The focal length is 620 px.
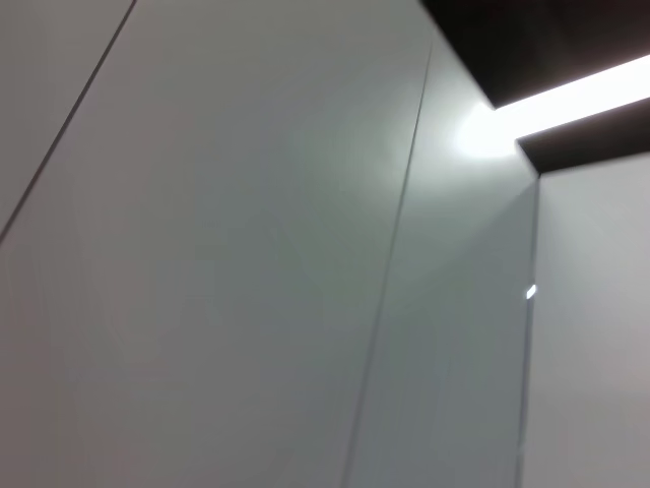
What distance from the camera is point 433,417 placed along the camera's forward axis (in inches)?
29.92

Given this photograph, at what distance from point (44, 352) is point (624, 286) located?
82.7 centimetres

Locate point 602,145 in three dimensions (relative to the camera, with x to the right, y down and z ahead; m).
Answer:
(1.331, -0.473, 2.924)

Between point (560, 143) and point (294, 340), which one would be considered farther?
point (560, 143)

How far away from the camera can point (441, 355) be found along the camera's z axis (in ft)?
2.60

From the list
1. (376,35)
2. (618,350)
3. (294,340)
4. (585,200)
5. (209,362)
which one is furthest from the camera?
(585,200)

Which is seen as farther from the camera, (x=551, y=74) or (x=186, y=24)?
(x=551, y=74)

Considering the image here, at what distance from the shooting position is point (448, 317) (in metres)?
0.82

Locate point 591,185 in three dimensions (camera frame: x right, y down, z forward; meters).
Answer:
(0.457, -0.103, 1.045)

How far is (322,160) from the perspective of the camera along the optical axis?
0.67 metres

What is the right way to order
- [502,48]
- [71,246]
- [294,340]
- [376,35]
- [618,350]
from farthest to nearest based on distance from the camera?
[502,48] → [618,350] → [376,35] → [294,340] → [71,246]

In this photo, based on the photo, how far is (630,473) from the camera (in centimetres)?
84.1

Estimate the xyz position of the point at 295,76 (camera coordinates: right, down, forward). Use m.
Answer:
(-0.025, -0.180, 0.658)

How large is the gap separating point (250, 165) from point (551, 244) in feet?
2.12

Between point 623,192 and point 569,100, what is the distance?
159.2cm

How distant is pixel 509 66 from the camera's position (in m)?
2.88

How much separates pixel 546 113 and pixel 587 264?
5.469ft

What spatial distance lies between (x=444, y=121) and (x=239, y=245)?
44.3cm

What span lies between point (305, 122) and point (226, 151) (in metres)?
0.12

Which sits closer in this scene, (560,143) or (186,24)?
(186,24)

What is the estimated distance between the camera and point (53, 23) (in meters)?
0.47

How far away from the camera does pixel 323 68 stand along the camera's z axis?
695 mm

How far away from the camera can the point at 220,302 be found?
0.54m
